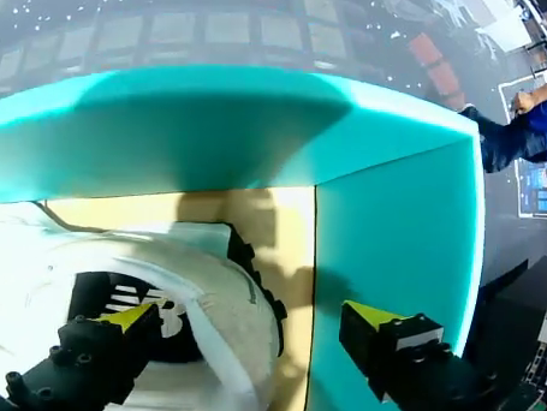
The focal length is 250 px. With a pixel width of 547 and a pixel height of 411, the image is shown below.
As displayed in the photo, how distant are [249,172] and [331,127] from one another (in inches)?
2.45

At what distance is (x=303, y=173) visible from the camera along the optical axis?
0.136 metres

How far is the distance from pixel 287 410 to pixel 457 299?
21.1cm

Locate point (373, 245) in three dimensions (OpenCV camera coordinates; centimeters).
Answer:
(5.1, 2.0, 12.2)

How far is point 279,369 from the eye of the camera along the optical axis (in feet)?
0.617

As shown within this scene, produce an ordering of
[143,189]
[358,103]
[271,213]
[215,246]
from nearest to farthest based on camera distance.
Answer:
[358,103], [143,189], [215,246], [271,213]

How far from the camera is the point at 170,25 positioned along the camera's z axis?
0.564 feet

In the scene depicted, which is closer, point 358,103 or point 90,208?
point 358,103

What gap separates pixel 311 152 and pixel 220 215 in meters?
0.102

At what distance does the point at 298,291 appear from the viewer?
19.0 centimetres

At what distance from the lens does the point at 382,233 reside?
115 mm

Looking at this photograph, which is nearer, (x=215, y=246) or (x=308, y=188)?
(x=215, y=246)

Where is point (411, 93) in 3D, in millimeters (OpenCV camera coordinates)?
(160, -129, 241)

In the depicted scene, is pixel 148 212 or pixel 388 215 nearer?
pixel 388 215

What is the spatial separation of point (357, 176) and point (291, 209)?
6.6cm

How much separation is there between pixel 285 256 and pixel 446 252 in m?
0.125

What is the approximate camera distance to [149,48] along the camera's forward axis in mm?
168

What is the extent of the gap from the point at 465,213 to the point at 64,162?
13.9cm

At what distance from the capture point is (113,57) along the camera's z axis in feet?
0.522

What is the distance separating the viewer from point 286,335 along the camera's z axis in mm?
188

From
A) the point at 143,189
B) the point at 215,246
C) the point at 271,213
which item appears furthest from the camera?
the point at 271,213

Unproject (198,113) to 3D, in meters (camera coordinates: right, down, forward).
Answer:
(-0.016, -0.020, 0.051)

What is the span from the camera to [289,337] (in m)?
0.189
